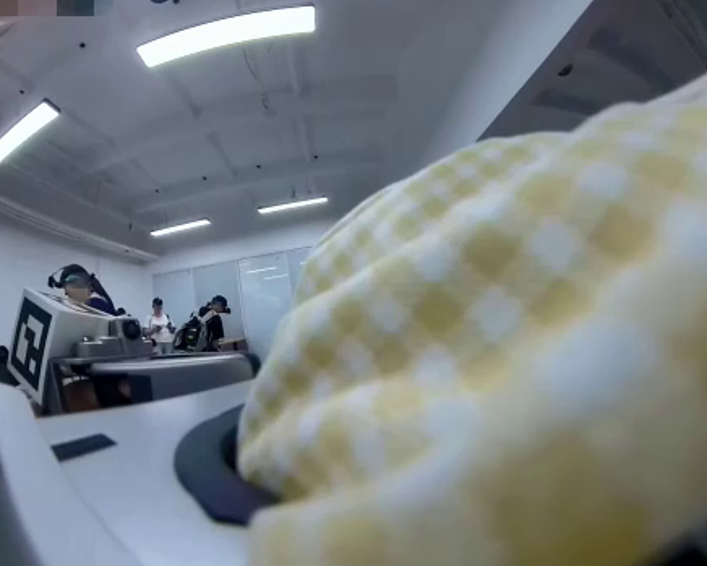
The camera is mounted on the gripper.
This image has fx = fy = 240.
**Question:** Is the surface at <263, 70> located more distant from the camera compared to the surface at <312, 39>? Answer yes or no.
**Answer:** Yes.

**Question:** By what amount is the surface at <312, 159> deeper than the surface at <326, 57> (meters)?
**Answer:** 1.88 meters.

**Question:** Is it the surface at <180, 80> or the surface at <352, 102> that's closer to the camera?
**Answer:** The surface at <180, 80>.

